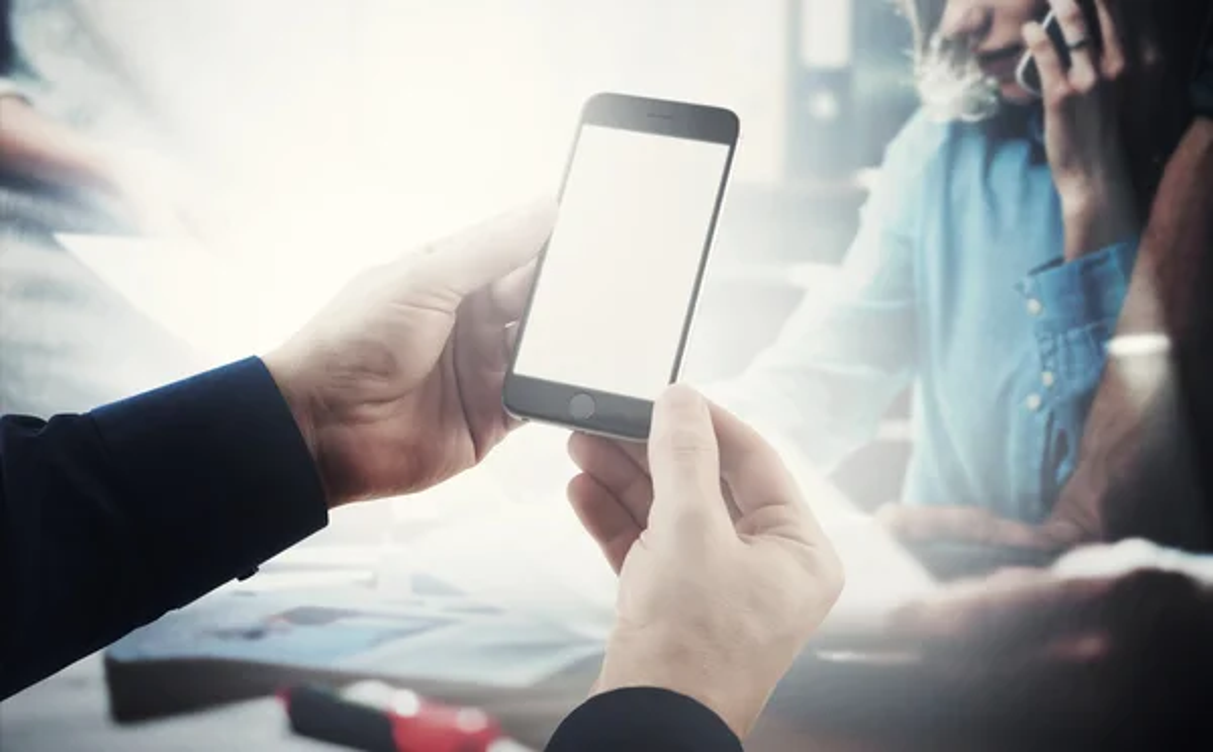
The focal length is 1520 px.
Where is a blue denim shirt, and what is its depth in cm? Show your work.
Location: (953, 328)
Endpoints: (904, 498), (1038, 118)
Size in the image = sqrt((1038 - 904)^2 + (498 - 118)^2) = 403 px
Real size: about 42.0 cm
Depth = focal length * real size / size in the image = 1520 * 42.0 / 403 = 158.4 cm
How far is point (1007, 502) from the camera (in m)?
1.56
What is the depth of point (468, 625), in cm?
158.1
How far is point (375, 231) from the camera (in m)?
1.59
